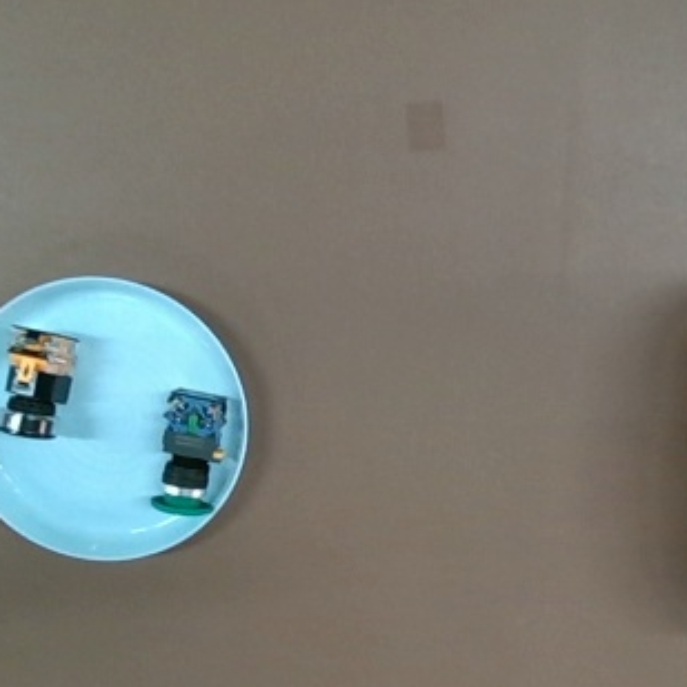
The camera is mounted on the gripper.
1. When grasped by the same hand, would the blue plate at [74, 492] stick out less far from the fingers than the toy figurine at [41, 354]?
no
2. Scanning this image right to left, as in Arabic, would you reach the toy figurine after or before the centre?
after
3. Would the horizontal pixel coordinate of the centre be larger than that of the blue plate at [74, 492]?
yes
